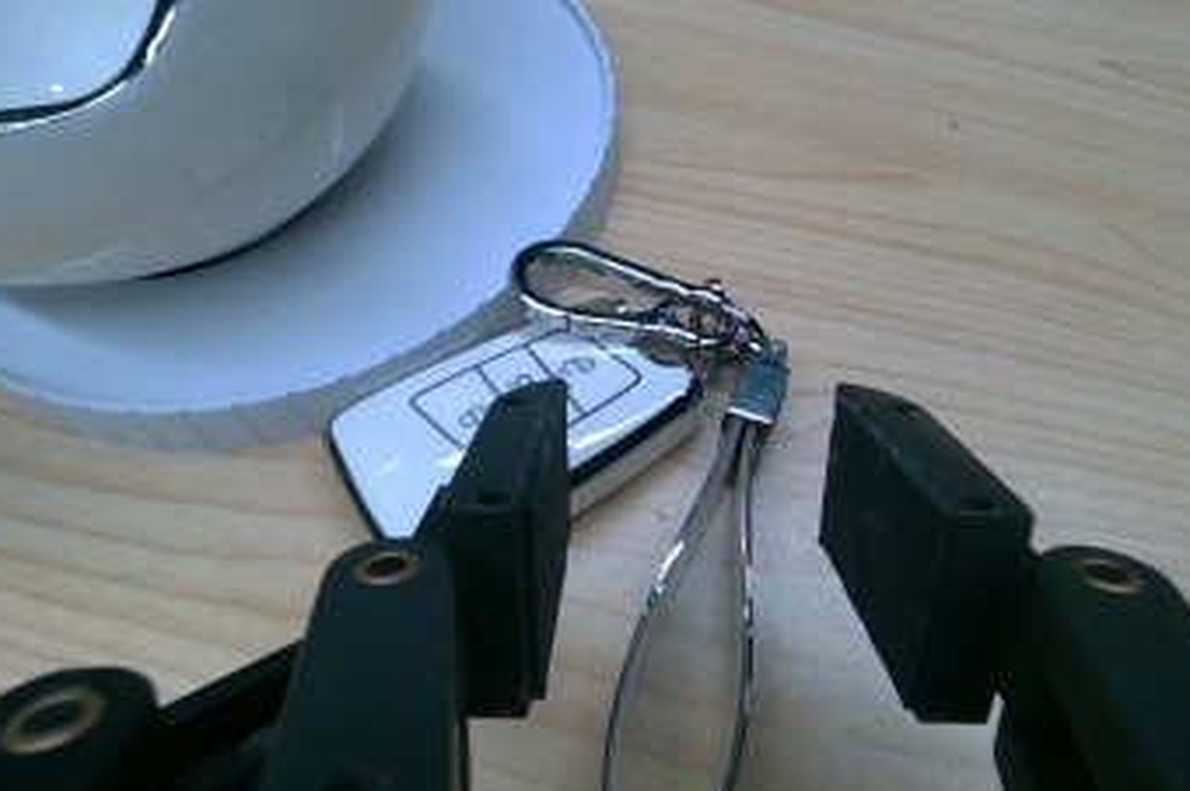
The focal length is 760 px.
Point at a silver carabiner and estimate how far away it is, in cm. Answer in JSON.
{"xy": [715, 334], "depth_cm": 14.9}
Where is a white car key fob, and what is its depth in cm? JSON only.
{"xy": [404, 432], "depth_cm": 13.6}
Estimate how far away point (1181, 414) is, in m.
0.156
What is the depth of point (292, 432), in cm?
15.1
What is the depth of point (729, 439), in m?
0.141
